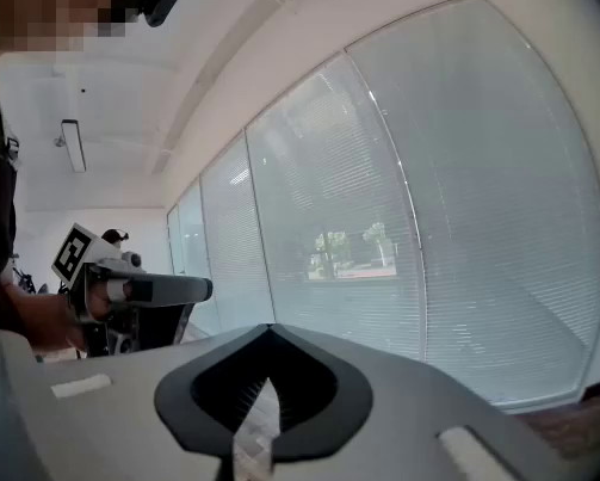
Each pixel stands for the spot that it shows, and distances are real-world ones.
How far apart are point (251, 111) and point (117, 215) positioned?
10.940ft

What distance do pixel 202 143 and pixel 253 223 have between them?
154.2 cm

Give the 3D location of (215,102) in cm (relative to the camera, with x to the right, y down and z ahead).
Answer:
(-103.8, -180.1, 182.4)

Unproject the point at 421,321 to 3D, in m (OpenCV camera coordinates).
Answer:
(0.659, 0.427, 0.849)

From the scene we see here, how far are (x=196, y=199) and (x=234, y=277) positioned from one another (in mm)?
1276

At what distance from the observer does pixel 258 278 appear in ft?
5.024

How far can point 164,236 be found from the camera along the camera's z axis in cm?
315.1

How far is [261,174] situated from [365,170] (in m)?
0.842

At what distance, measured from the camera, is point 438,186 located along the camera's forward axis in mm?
774

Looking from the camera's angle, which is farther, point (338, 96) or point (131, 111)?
point (131, 111)

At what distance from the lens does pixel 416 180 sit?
32.65 inches

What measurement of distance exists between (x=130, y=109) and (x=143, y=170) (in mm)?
1467

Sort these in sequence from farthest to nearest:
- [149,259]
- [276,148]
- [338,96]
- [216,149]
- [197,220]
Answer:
[149,259]
[197,220]
[216,149]
[276,148]
[338,96]

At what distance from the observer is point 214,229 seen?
6.326ft

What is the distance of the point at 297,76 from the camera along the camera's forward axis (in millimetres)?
1141

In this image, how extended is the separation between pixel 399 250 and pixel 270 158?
1139mm

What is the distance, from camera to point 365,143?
3.151ft

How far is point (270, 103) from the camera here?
1.322 metres

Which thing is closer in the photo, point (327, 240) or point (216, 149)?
point (327, 240)

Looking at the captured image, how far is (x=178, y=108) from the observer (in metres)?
1.867

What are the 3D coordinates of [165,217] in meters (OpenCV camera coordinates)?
(-2.877, -0.493, 3.230)

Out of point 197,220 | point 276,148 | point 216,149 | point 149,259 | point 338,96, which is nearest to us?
point 338,96

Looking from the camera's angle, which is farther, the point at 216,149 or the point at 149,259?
the point at 149,259
